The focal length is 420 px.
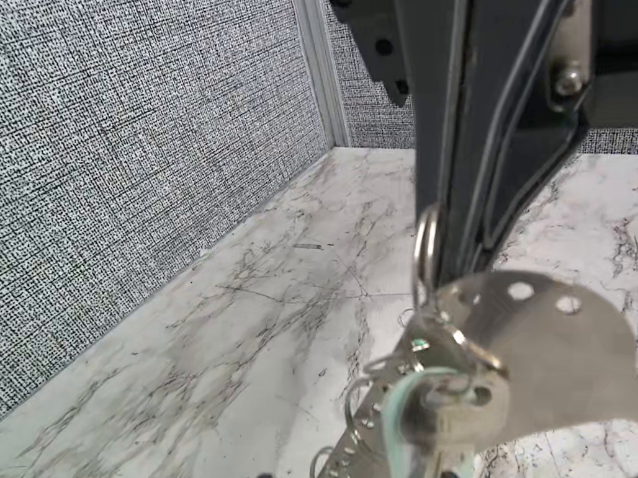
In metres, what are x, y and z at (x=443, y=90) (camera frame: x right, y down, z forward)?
(0.028, -0.030, 0.091)

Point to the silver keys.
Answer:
(441, 423)

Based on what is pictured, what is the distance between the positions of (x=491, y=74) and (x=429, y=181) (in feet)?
0.079

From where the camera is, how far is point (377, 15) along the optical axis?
0.130 m

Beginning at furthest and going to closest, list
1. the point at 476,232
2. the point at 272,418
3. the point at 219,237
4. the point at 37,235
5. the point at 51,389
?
the point at 219,237
the point at 37,235
the point at 51,389
the point at 272,418
the point at 476,232

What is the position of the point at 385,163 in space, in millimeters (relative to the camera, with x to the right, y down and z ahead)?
(115, -115, 690)

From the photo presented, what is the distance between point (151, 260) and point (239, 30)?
35.8cm

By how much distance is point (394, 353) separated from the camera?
3.39 inches

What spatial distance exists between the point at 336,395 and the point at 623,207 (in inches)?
14.83

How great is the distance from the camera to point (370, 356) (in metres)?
0.368

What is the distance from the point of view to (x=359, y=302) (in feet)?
1.409

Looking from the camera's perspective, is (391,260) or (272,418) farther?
(391,260)

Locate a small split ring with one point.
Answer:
[429,243]

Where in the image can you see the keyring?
(578, 367)

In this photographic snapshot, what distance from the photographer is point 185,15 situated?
59.9cm

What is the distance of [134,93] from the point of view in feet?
1.829

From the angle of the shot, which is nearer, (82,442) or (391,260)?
(82,442)

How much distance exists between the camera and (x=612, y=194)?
46.5cm

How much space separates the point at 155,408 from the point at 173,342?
0.266 ft

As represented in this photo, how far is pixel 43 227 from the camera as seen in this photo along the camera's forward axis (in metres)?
0.489
